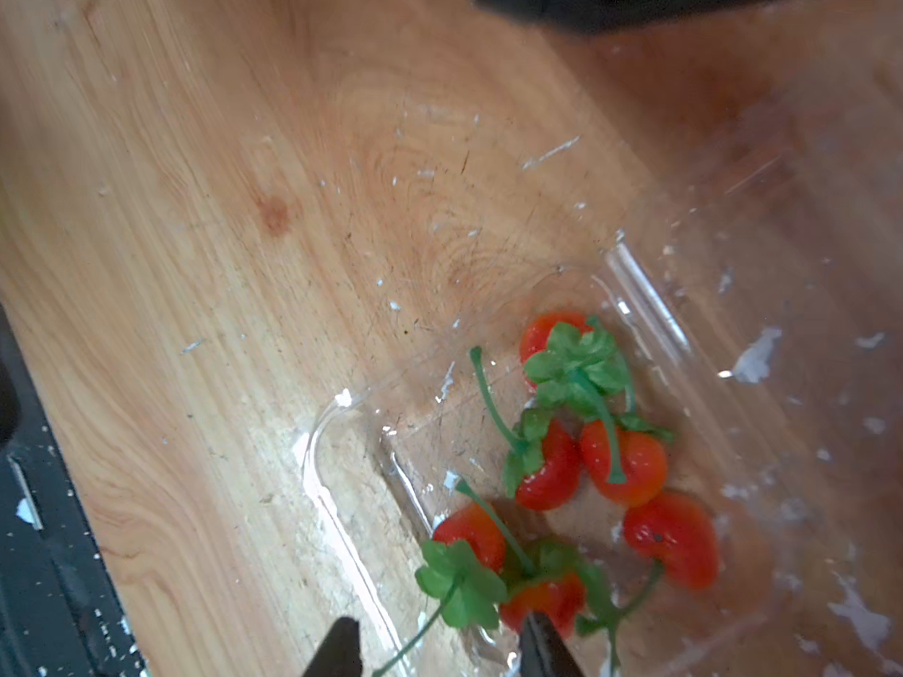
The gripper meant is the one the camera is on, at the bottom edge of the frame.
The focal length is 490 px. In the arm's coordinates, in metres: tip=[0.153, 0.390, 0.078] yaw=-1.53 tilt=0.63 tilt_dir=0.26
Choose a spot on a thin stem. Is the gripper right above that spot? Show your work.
Thin stem: pixel (464, 488)
Going straight down, the gripper lands at: (471, 587)
Error right in the picture ≈ -0.005 m
Error up in the picture ≈ 0.024 m
Picture right, in the arm's axes = (cos(yaw), sin(yaw)) = (cos(-1.53), sin(-1.53)) = (0.041, -0.999)
Picture up, in the arm's axes = (-sin(yaw), cos(yaw)) = (0.999, 0.041)
Move = error right × picture right + error up × picture up = -0.005 × (0.041, -0.999) + 0.024 × (0.999, 0.041) = (0.024, 0.006) m
Goal = tip + move = (0.153, 0.390) + (0.024, 0.006) = (0.177, 0.396) m
Distance to move = √(0.024² + 0.006²) = 0.025 m
Lined up (within 0.02 m)? 0.025 ≥ 0.02, so no
